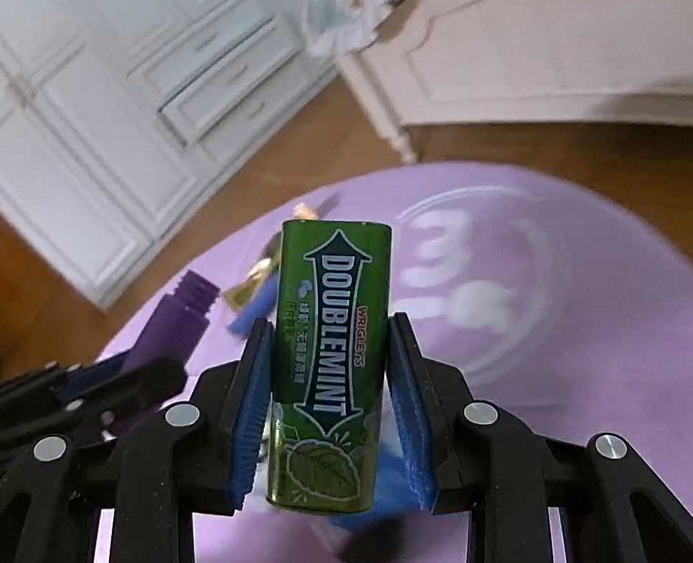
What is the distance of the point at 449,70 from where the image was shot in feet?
3.313

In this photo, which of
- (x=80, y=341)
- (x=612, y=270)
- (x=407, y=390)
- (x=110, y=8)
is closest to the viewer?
(x=407, y=390)

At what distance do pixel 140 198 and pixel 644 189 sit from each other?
2002mm

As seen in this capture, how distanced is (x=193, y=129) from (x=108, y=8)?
760 mm

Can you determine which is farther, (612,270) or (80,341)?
(80,341)

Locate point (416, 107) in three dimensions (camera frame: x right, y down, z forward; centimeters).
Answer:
(21.1, -51.0, 121.7)

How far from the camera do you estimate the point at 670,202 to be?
786 mm

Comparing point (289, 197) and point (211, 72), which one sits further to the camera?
point (211, 72)

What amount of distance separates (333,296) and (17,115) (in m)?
2.043

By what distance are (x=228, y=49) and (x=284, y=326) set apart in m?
2.296

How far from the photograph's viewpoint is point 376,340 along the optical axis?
11.4cm

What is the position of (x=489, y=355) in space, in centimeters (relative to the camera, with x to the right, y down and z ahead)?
(7.6, 4.1, 22.6)

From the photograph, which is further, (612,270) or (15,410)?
(612,270)

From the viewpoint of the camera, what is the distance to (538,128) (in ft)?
3.893

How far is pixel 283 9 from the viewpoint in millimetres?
2110

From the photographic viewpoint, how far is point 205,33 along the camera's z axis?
74.17 inches

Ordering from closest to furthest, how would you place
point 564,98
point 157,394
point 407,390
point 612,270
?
1. point 407,390
2. point 157,394
3. point 612,270
4. point 564,98

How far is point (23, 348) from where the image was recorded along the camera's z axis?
7.492ft

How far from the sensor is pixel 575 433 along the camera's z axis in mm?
173

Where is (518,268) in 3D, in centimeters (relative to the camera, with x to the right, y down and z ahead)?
(10.2, -0.6, 24.7)

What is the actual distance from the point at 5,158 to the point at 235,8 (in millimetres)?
1396

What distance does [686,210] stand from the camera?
2.462 feet

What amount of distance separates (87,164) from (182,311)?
6.407 ft
